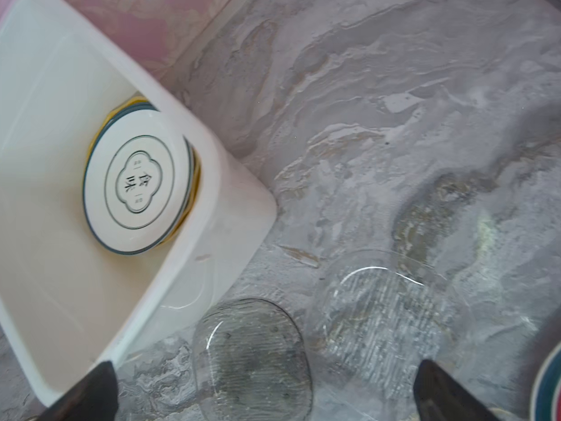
Q1. Looking at this shot, are the fingertips on the right side of the white plate at x=139, y=164?
A) Yes B) No
A1. A

Q2. Which lateral direction decreases the gripper's distance from the white plastic bin at x=85, y=305?
A) right B) left
A2. B

Q3. Hey, in this wrist-cam shot, is the white plastic bin at x=85, y=305 down or up from the white plate at x=139, y=164?
A) up B) down
A3. B

Q4. If the gripper moves 0.13 metres straight forward, do its fingertips undershoot the position level with the white plastic bin at x=85, y=305?
A) No B) Yes
A4. B

